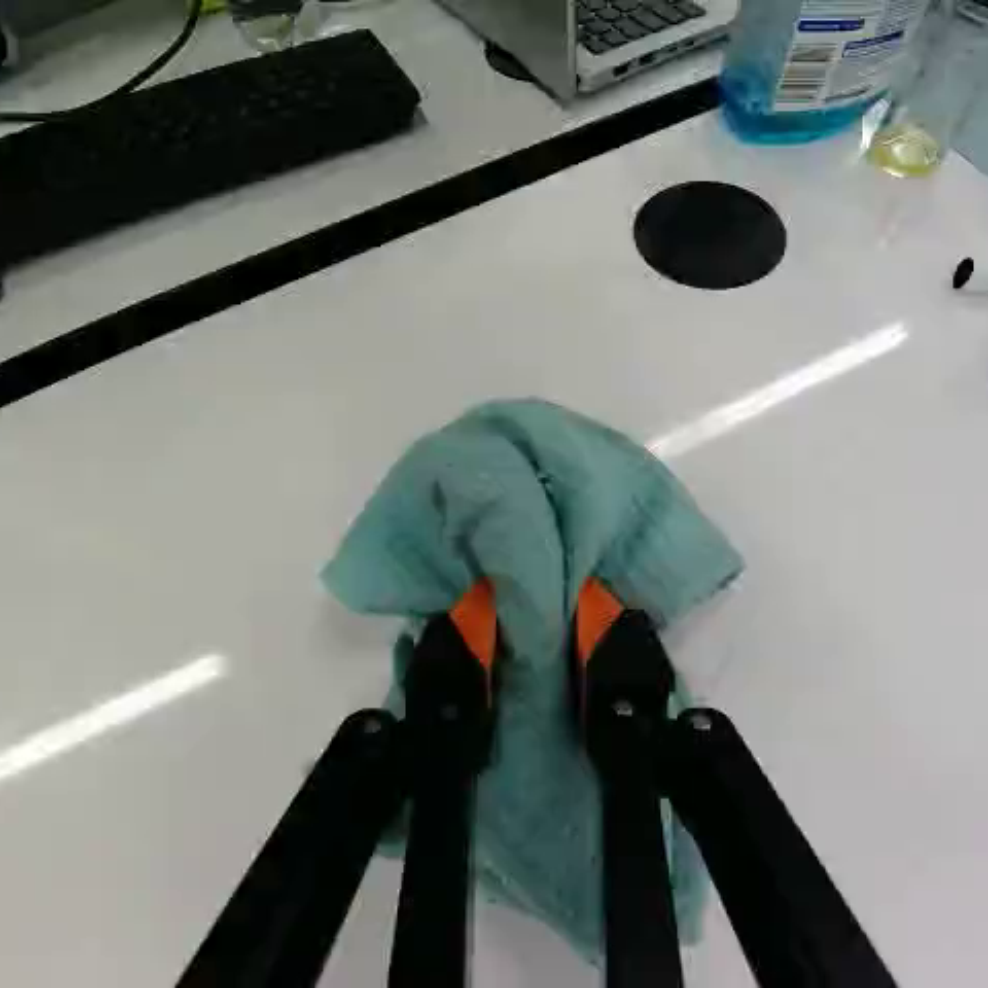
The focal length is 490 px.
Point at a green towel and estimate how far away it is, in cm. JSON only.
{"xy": [544, 484], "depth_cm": 14.7}
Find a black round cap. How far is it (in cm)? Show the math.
Position in the image: (711, 233)
Endpoints: (632, 235), (785, 235)
Apparent span = 785 − 632 = 153 px
True span ≈ 9.1 cm
Distance = focal length × true span ÷ apparent span = 490 × 9.1 ÷ 153 = 29.1 cm
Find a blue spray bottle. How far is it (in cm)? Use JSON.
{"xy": [818, 62], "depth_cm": 27.6}
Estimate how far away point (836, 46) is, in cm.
26.9
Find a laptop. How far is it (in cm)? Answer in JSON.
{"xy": [606, 31], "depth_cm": 34.1}
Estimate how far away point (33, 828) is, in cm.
19.0
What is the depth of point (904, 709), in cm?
19.7
